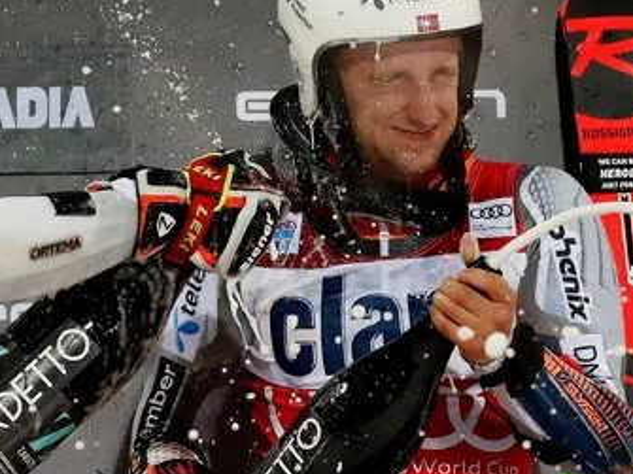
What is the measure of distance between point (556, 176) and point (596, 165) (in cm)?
79

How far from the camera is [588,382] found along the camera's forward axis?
4.37 m

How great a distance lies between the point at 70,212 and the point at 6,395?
50 cm

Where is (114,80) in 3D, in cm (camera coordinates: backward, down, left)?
(-589, -29, 37)

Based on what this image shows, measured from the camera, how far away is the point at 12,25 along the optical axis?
590 cm

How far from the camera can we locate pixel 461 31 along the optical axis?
15.4 ft

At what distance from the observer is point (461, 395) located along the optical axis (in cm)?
479

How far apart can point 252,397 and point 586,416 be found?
83cm

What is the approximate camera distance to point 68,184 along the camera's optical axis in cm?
586

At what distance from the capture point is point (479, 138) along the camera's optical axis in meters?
5.91

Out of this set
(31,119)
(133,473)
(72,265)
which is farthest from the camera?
(31,119)

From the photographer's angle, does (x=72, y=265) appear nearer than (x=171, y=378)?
Yes

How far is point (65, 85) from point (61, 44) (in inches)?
3.1

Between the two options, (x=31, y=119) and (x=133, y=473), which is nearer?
(x=133, y=473)

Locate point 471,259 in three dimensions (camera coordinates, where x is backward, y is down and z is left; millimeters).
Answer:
(-4098, 29, -197)

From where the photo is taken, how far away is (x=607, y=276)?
486 cm

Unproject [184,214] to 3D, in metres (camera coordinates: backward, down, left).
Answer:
(-4.46, -0.03, 0.18)

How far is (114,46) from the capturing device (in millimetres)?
5904

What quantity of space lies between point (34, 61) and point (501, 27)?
2.82 ft

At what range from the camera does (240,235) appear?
458cm

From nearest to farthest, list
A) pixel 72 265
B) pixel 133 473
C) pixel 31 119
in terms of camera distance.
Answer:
pixel 72 265, pixel 133 473, pixel 31 119

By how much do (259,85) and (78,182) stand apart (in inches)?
14.7
